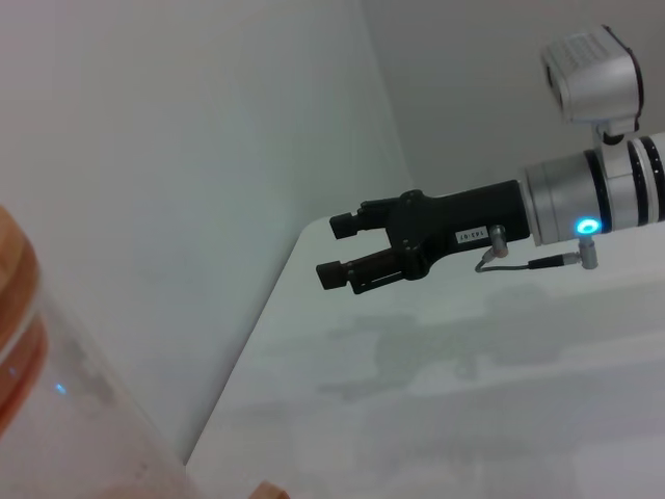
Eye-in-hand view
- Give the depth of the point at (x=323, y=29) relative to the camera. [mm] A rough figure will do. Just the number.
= 938
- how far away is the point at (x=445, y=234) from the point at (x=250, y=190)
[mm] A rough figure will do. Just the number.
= 331
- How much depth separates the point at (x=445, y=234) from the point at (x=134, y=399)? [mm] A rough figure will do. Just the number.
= 84
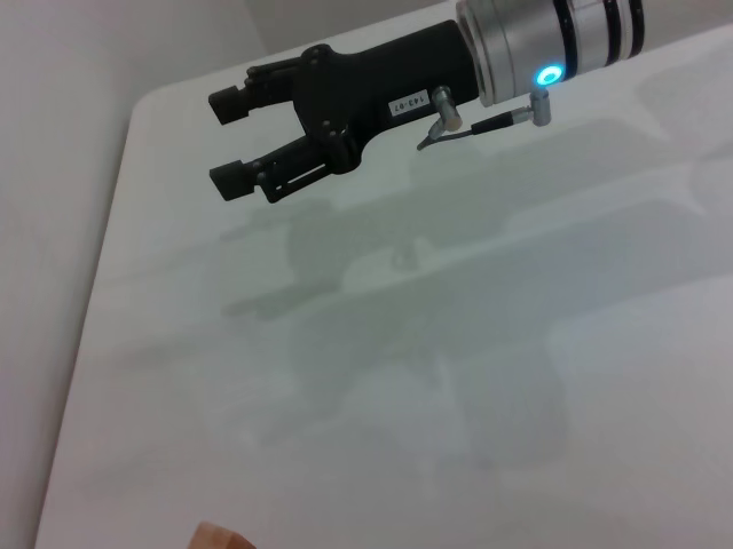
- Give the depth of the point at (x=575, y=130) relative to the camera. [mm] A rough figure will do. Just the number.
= 491
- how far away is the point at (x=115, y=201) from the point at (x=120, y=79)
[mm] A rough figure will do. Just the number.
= 133
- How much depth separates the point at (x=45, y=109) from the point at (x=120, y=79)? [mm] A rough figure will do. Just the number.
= 126
